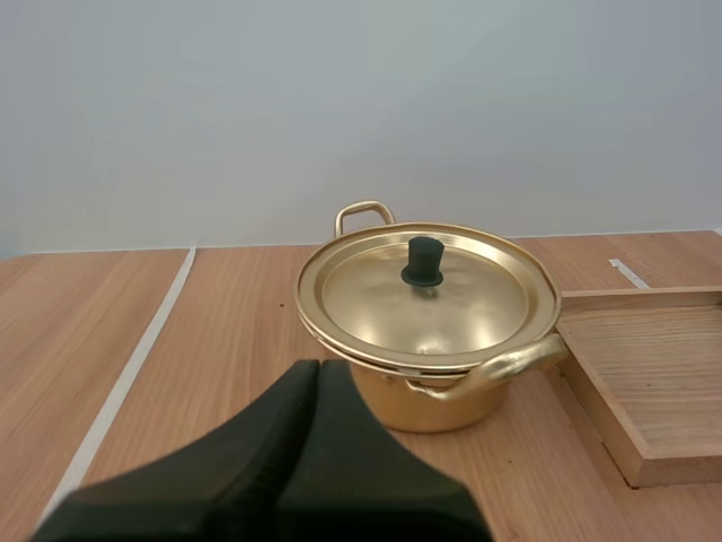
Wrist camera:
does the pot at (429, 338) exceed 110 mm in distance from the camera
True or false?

true

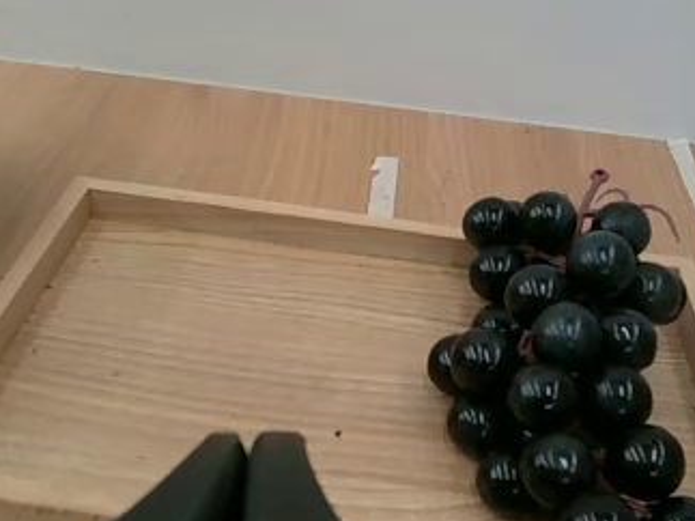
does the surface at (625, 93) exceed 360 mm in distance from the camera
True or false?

true

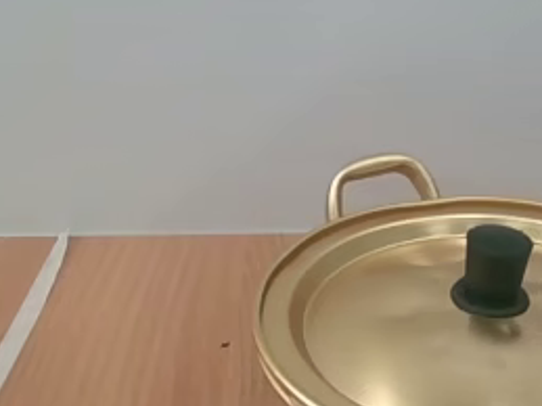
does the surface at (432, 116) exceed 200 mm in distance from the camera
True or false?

true

